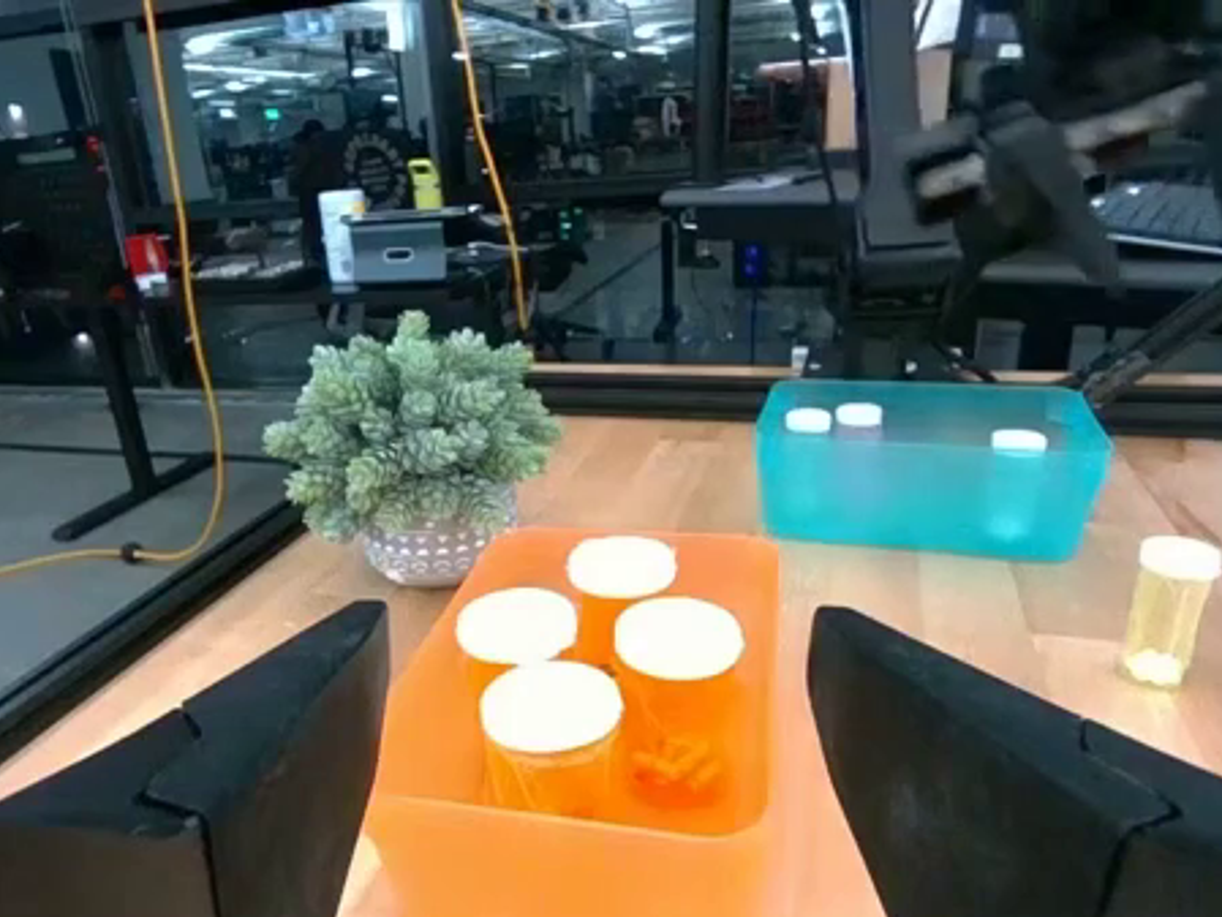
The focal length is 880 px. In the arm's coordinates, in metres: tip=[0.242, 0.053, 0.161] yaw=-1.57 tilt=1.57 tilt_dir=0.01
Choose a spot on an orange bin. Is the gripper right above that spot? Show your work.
Orange bin: at (616, 896)
Going straight down, the gripper lands: below the picture
Offset right in the picture ≈ 0.009 m
Offset up in the picture ≈ 0.098 m
Picture right, in the arm's axes = (cos(yaw), sin(yaw)) = (cos(-1.57), sin(-1.57)) = (0.001, -1.000)
Picture up, in the arm's axes = (-sin(yaw), cos(yaw)) = (1.000, 0.001)
Move = offset right × picture right + offset up × picture up = 0.009 × (0.001, -1.000) + 0.098 × (1.000, 0.001) = (0.098, -0.009) m
Goal = tip + move = (0.242, 0.053) + (0.098, -0.009) = (0.340, 0.044) m
Length of the move = √(0.098² + (-0.009)²) = 0.098 m
Lined up (within 0.02 m)? 0.098 ≥ 0.02, so no
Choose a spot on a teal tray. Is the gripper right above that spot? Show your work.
Teal tray: at (907, 485)
Going straight down, the gripper lands: below the picture
Offset right in the picture ≈ 0.192 m
Offset up in the picture ≈ 0.362 m
Picture right, in the arm's axes = (cos(yaw), sin(yaw)) = (cos(-1.57), sin(-1.57)) = (0.001, -1.000)
Picture up, in the arm's axes = (-sin(yaw), cos(yaw)) = (1.000, 0.001)
Move = offset right × picture right + offset up × picture up = 0.192 × (0.001, -1.000) + 0.362 × (1.000, 0.001) = (0.362, -0.192) m
Goal = tip + move = (0.242, 0.053) + (0.362, -0.192) = (0.604, -0.139) m
Length of the move = √(0.362² + (-0.192)²) = 0.410 m
Lined up (within 0.02 m)? 0.410 ≥ 0.02, so no
